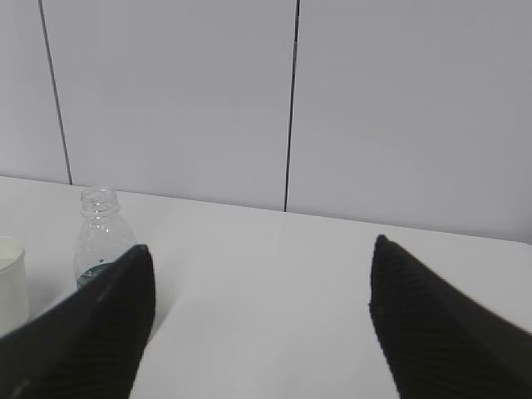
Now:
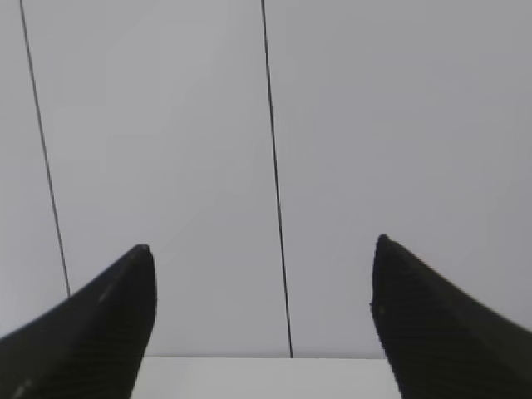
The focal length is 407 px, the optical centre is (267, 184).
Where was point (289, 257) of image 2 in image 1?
[300, 110]
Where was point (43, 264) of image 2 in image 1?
[35, 84]
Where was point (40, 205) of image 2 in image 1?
[31, 14]
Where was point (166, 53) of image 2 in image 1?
out of view
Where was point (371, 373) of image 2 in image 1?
[363, 235]
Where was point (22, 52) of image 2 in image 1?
out of view
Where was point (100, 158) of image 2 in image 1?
out of view
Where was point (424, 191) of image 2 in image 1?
[466, 50]
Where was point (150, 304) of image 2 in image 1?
on the gripper
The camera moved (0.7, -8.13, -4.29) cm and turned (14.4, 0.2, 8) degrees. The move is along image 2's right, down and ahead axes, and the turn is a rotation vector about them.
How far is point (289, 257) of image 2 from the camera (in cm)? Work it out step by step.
In image 1: (300, 110)
Lens distortion: small
Without the rotation = (300, 110) rotated by (-14.4, -0.2, -8) degrees = (295, 209)
Shift in y = 209 - 257 = -48 px
Pixels from centre = 209 - 184 = 25 px
Depth = (focal length * move down - pixels from centre * move ahead) / shift = (407 * (-8.13) - 25 * (-4.29)) / (-48) = (-3308.91 - (-107.25)) / (-48) = -3201.66 / (-48) = 66.7 cm
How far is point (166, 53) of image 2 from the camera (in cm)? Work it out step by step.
In image 1: out of view, so can't triangulate
Depth by eye ~ 61.9 cm
